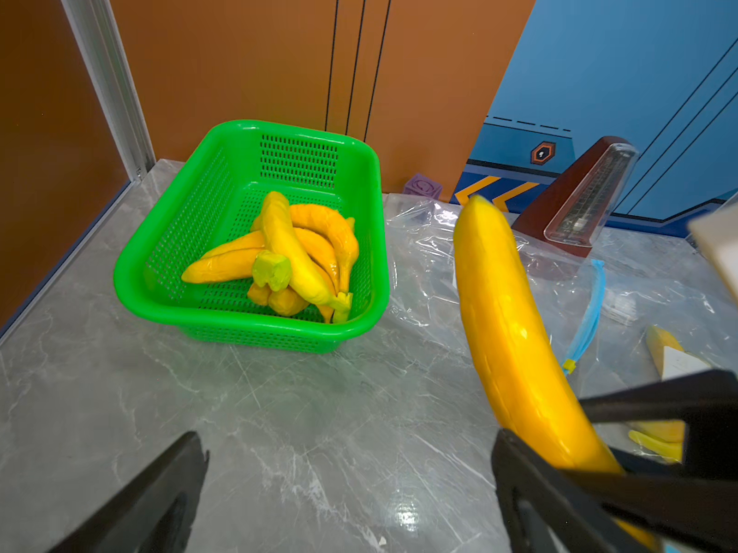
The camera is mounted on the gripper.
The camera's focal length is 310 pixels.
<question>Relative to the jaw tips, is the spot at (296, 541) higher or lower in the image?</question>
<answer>lower</answer>
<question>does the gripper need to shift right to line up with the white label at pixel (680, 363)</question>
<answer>yep</answer>
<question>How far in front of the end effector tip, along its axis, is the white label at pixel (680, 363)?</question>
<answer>196 mm</answer>
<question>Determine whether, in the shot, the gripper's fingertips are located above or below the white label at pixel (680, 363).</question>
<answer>below</answer>
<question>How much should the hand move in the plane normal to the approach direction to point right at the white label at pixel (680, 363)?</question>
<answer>right 361 mm, down 149 mm</answer>
